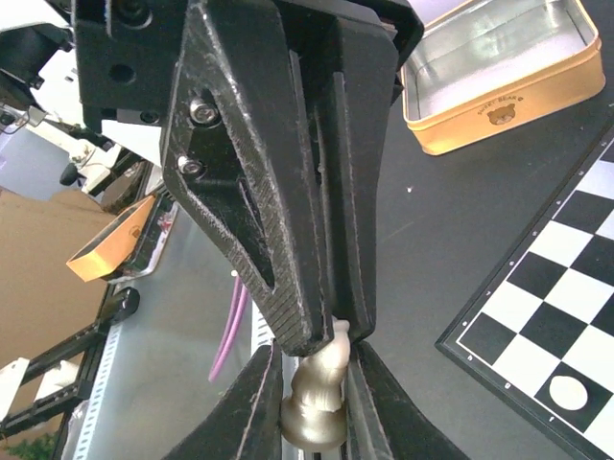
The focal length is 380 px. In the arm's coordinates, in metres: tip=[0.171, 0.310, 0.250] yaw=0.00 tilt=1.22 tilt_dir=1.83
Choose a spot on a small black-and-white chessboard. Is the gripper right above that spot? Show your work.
Small black-and-white chessboard: pixel (533, 334)
Going straight down, the gripper lands at: (314, 361)
Offset right in the picture ≈ 0.038 m
Offset up in the picture ≈ 0.080 m
Picture right, in the arm's axes = (cos(yaw), sin(yaw)) = (cos(0.00), sin(0.00)) = (1.000, 0.000)
Picture up, in the arm's axes = (-sin(yaw), cos(yaw)) = (0.000, 1.000)
Move = offset right · picture right + offset up · picture up = 0.038 · (1.000, 0.000) + 0.080 · (0.000, 1.000) = (0.038, 0.080) m
New position = tip + move = (0.171, 0.310) + (0.038, 0.080) = (0.209, 0.390) m
Distance to move = √(0.038² + 0.080²) = 0.089 m
Lined up (within 0.02 m)? 0.089 ≥ 0.02, so no
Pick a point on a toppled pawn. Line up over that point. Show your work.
Toppled pawn: pixel (314, 416)
Going straight down, the gripper lands at: (314, 361)
Offset right in the picture ≈ 0.003 m
Offset up in the picture ≈ -0.015 m
Picture right, in the arm's axes = (cos(yaw), sin(yaw)) = (cos(0.00), sin(0.00)) = (1.000, 0.000)
Picture up, in the arm's axes = (-sin(yaw), cos(yaw)) = (0.000, 1.000)
Move = offset right · picture right + offset up · picture up = 0.003 · (1.000, 0.000) + (-0.015) · (0.000, 1.000) = (0.003, -0.015) m
New position = tip + move = (0.171, 0.310) + (0.003, -0.015) = (0.174, 0.295) m
Distance to move = √(0.003² + (-0.015)²) = 0.015 m
Already lined up (within 0.02 m)? 0.015 < 0.02, so yes
